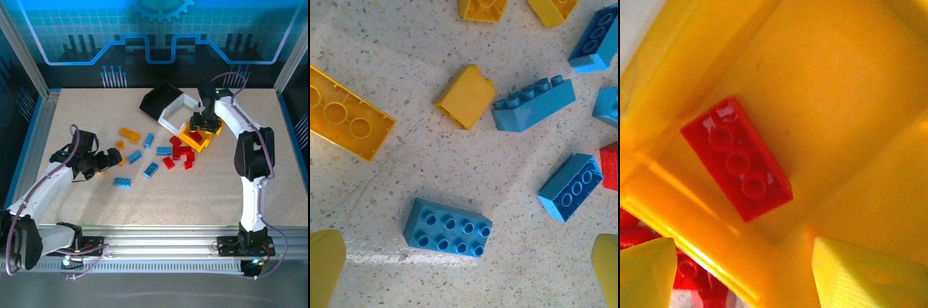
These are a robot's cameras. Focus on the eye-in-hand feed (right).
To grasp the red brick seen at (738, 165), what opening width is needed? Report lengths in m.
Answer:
Best guess: 0.032 meters.
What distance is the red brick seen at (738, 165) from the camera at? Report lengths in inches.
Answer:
It's 5.2 inches away.
